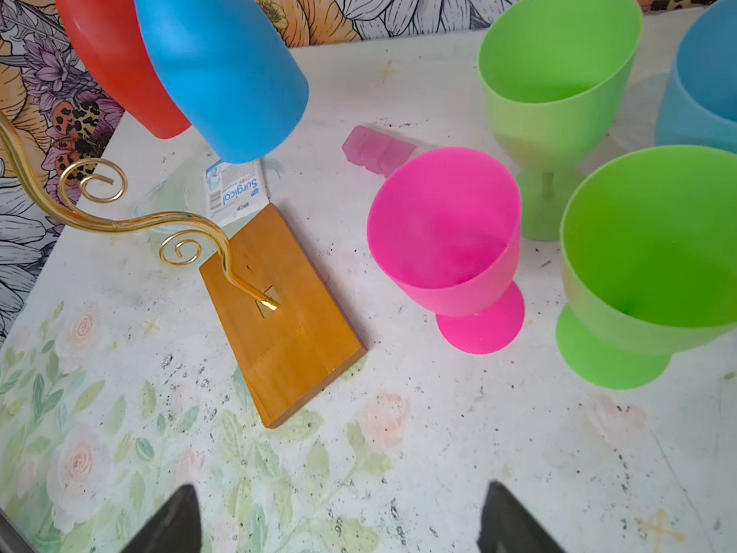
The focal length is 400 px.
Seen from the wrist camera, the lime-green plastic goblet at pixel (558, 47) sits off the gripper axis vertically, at 9 centimeters up.
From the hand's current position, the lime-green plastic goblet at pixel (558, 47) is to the right.
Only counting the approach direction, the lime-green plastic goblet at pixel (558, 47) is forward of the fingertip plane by 24 centimeters.
